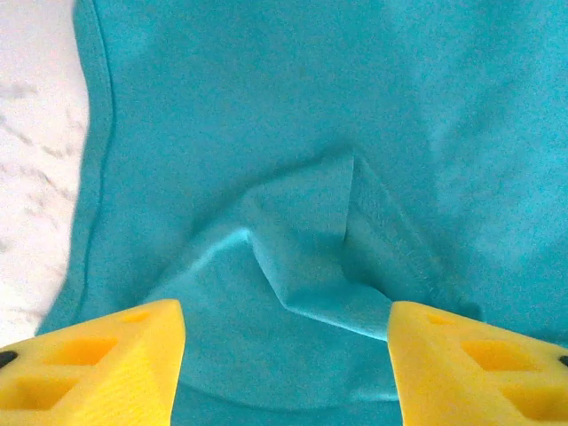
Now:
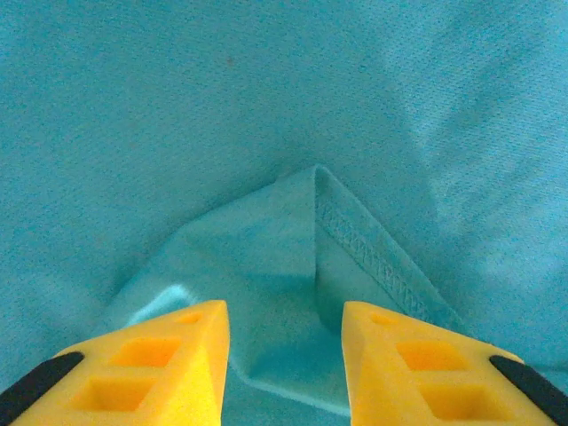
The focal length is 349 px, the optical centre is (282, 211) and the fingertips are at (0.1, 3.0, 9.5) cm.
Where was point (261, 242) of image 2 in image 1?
[307, 207]
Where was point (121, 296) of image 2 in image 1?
[200, 234]
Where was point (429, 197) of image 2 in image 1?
[434, 187]
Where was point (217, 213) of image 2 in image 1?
[276, 181]
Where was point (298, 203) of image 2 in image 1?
[337, 181]
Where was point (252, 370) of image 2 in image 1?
[289, 300]
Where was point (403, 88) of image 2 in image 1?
[423, 102]
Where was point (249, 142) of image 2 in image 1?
[306, 130]
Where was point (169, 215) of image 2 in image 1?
[240, 178]
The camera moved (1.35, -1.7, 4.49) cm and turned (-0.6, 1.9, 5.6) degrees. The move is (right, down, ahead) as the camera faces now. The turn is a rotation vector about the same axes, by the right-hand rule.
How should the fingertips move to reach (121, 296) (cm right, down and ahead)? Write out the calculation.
In image 1: (200, 234)
Lens distortion: small
Without the rotation = (200, 234) rotated by (0.6, -1.9, -5.6) degrees = (190, 239)
Shift in x = 190 - 121 = 69 px
Pixels from centre = 190 - 282 = -92 px
Depth = (focal length * move right - pixels from centre * move ahead) / shift = (349 * 1.35 - (-92) * 4.49) / 69 = (471.15 - (-413.08)) / 69 = 884.23 / 69 = 12.8 cm
Right of the camera = (x - centre x) * depth / focal length = (121 - 282) * 12.8 / 349 = -5.9 cm
Down from the camera = (y - centre y) * depth / focal length = (296 - 211) * 12.8 / 349 = 3.1 cm
Offset = (right, down, depth) - fingertips = (-5.9, 3.1, 12.8) - (0.1, 3.0, 9.5) = (-6.0, 0.1, 3.3) cm
Would closing now pinch that exact spot? no
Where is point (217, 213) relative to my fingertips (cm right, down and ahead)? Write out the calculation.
In image 1: (276, 181)
Lens distortion: small
Without the rotation = (276, 181) rotated by (0.6, -1.9, -5.6) degrees = (261, 179)
Shift in x = 261 - 217 = 44 px
Pixels from centre = 261 - 282 = -21 px
Depth = (focal length * move right - pixels from centre * move ahead) / shift = (349 * 1.35 - (-21) * 4.49) / 44 = (471.15 - (-94.29)) / 44 = 565.44 / 44 = 12.9 cm
Right of the camera = (x - centre x) * depth / focal length = (217 - 282) * 12.9 / 349 = -2.4 cm
Down from the camera = (y - centre y) * depth / focal length = (213 - 211) * 12.9 / 349 = 0.1 cm
Offset = (right, down, depth) - fingertips = (-2.4, 0.1, 12.9) - (0.1, 3.0, 9.5) = (-2.5, -2.9, 3.4) cm
Would closing now pinch that exact spot? no
